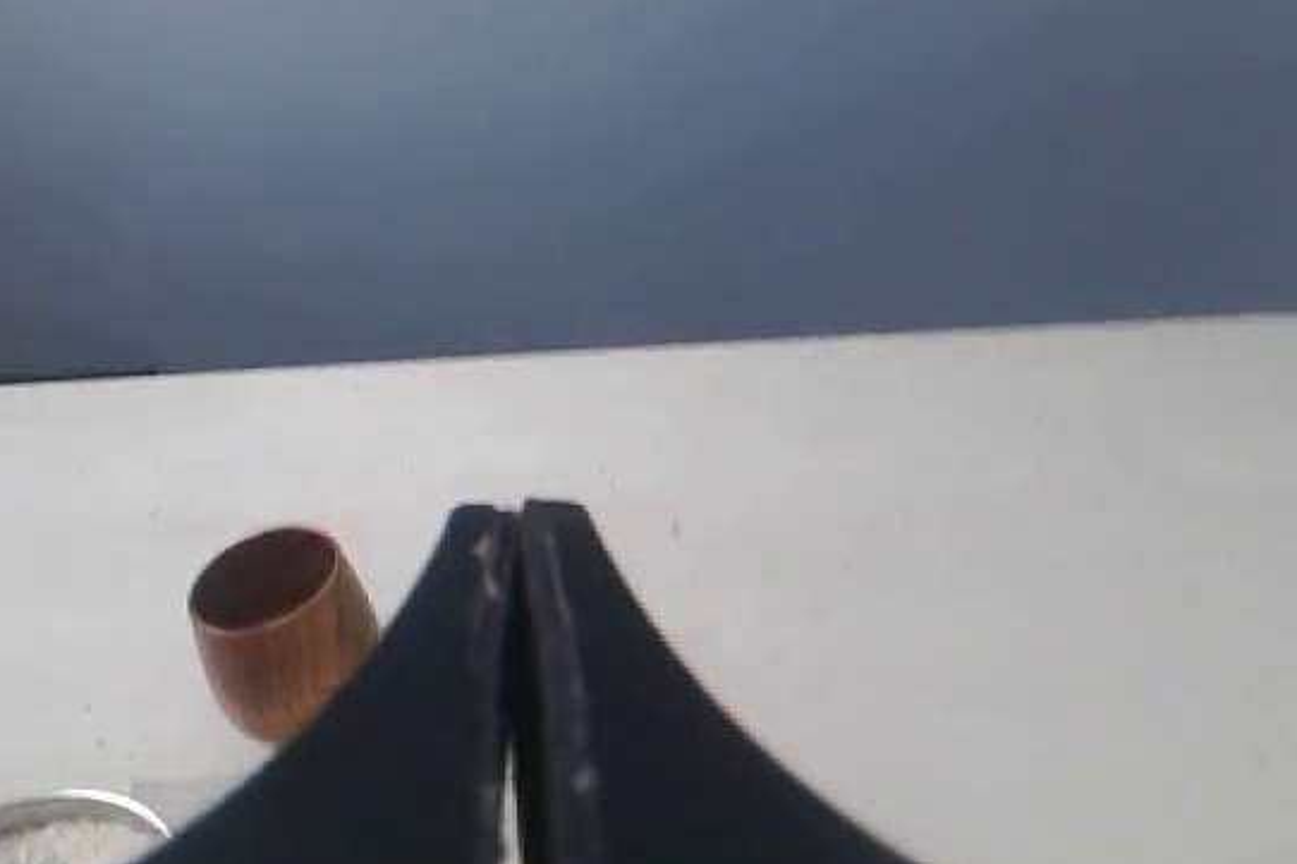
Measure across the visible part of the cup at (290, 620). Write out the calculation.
Real span ≈ 7.1 cm
Endpoints: (207, 674), (358, 578)
Span in pixels = √((358 - 207)² + (674 - 578)²) = 179 px
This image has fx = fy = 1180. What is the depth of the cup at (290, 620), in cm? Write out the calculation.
Distance = focal length · real span / span in pixels = 1180 · 7.1 / 179 = 46.8 cm
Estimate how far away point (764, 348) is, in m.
0.745
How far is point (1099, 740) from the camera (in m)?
0.454
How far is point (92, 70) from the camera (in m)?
0.901
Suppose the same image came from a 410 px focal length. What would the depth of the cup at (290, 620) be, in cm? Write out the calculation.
Distance = focal length · real span / span in pixels = 410 · 7.1 / 179 = 16.3 cm
